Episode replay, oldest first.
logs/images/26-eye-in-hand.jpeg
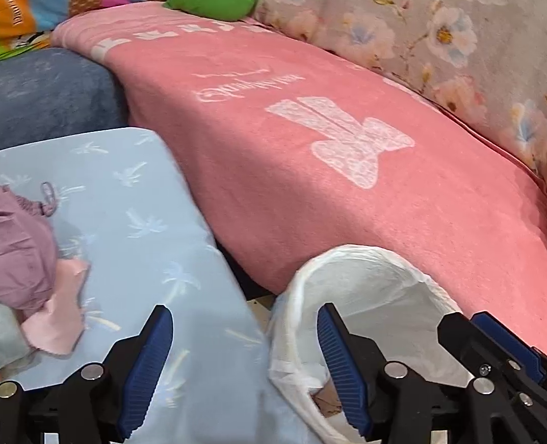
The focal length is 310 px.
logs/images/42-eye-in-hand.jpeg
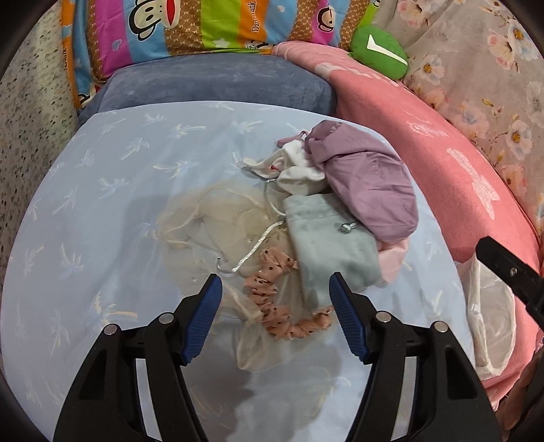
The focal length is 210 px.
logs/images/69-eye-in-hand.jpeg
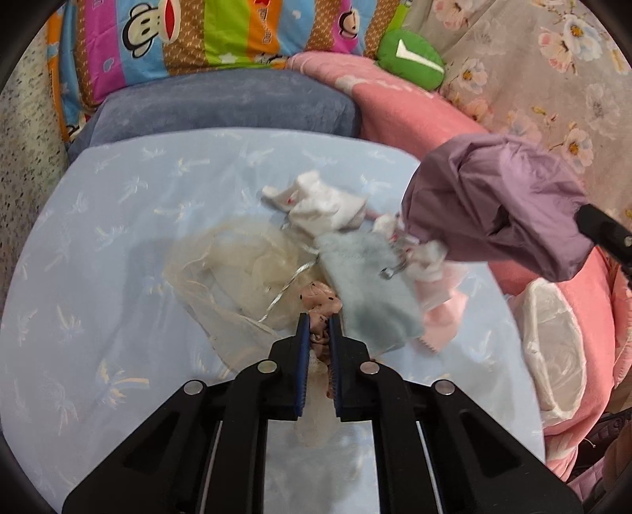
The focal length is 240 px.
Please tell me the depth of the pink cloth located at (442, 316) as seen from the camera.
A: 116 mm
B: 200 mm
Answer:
B
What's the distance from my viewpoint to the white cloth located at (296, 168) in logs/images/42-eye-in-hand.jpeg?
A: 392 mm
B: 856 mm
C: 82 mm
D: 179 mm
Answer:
D
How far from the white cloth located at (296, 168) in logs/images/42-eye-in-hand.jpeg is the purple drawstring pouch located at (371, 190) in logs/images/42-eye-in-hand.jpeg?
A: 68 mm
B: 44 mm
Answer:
A
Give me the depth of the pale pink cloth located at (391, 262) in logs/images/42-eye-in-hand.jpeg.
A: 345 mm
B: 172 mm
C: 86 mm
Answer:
B
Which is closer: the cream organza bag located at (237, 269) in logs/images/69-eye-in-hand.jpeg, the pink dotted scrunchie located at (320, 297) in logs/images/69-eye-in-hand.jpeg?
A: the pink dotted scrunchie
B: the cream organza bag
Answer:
A
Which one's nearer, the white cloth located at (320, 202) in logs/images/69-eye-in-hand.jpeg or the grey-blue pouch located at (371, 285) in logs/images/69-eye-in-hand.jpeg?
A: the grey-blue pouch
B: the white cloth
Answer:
A
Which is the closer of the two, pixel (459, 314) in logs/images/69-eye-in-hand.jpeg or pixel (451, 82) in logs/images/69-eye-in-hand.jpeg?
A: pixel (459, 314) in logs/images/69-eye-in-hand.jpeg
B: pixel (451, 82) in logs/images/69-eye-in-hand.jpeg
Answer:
A
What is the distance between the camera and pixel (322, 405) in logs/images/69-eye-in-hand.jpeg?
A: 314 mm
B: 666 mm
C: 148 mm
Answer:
C
